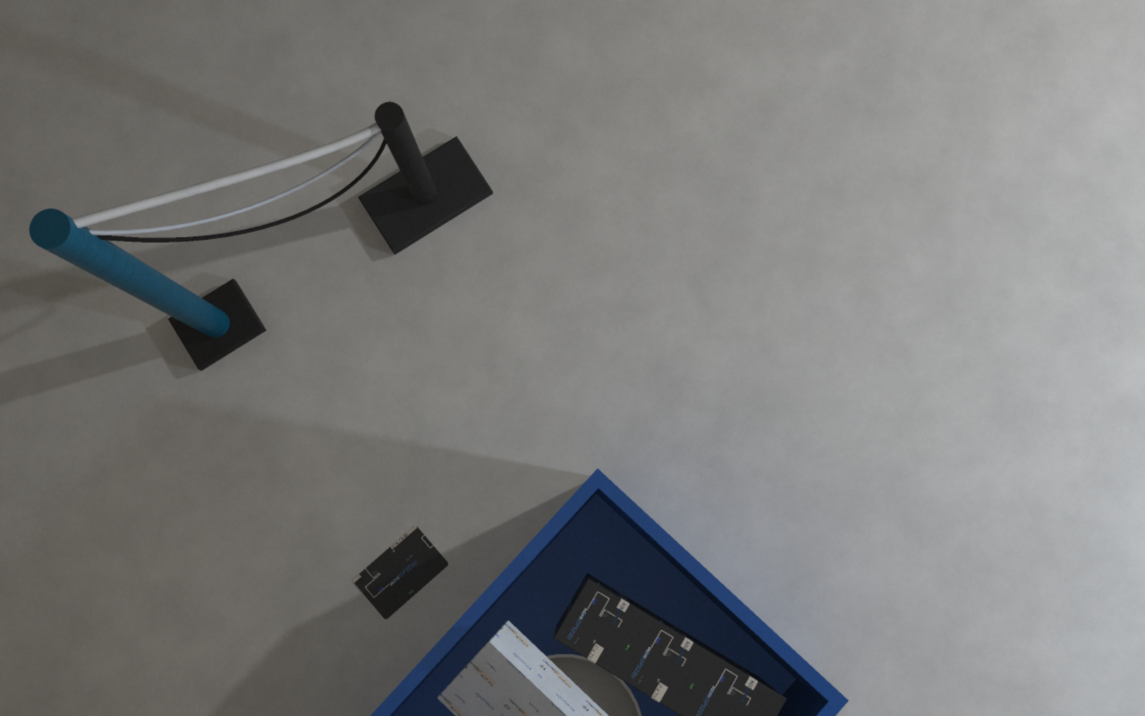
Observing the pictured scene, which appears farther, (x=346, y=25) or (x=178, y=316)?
(x=346, y=25)

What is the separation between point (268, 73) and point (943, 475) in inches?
33.01

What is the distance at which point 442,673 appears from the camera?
1257 millimetres

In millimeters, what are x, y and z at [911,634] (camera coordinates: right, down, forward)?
(345, 281, 1262)

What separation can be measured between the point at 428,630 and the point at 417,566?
0.214 feet

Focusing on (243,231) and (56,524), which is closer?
(243,231)

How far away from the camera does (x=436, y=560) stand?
50.21 inches

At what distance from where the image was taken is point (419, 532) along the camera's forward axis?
1.279 m

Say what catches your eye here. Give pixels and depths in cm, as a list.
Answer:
- card (400,572): 127.4 cm

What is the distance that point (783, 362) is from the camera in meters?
1.302

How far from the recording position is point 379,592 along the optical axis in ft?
4.170

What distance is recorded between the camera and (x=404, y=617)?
4.161ft

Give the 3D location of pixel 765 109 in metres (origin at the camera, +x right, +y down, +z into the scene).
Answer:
(0.209, -0.269, 1.341)

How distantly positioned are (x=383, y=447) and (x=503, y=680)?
0.318 m

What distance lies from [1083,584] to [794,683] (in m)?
0.315

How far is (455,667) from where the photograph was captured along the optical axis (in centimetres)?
125.8

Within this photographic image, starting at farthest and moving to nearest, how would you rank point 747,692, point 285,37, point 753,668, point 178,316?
point 285,37, point 753,668, point 178,316, point 747,692

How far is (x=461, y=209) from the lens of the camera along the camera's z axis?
131.4 centimetres
